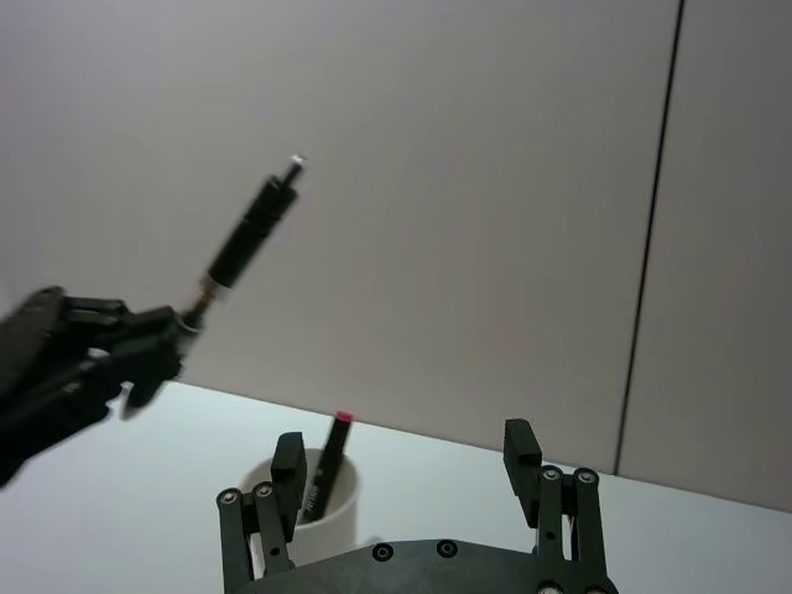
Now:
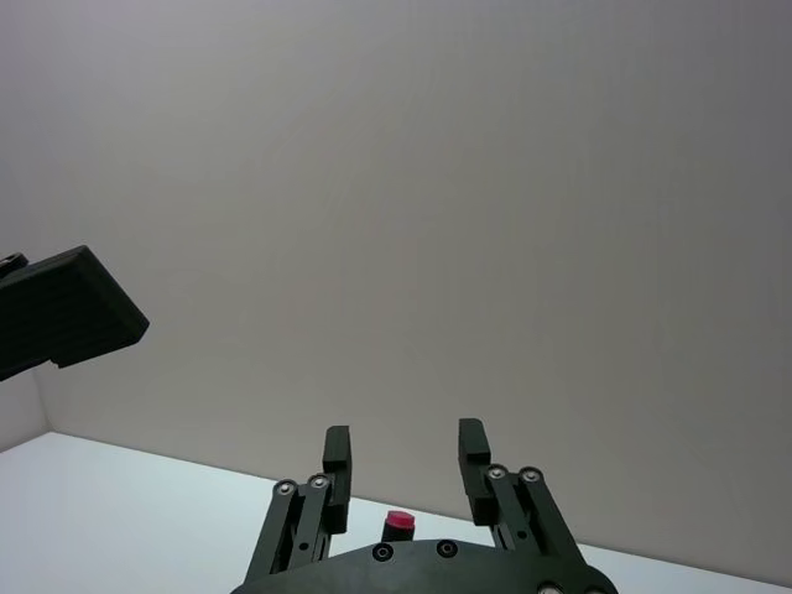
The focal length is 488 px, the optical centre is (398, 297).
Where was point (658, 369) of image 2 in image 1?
[492, 290]
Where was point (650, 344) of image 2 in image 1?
[487, 272]
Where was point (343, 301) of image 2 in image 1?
hidden
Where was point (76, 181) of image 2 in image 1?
out of view
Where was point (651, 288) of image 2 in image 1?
[490, 230]
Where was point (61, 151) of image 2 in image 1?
out of view
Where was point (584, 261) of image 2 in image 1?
[444, 205]
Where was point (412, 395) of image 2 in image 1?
[309, 305]
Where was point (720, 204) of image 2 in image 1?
[541, 170]
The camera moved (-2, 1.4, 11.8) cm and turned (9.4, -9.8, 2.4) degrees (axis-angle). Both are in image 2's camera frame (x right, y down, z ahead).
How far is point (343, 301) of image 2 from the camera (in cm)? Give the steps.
Match in image 1: hidden, so can't triangulate
Depth ≈ 51.7 cm
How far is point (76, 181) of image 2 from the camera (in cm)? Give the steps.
Match in image 1: out of view, so can't triangulate
Depth ≈ 60.4 cm
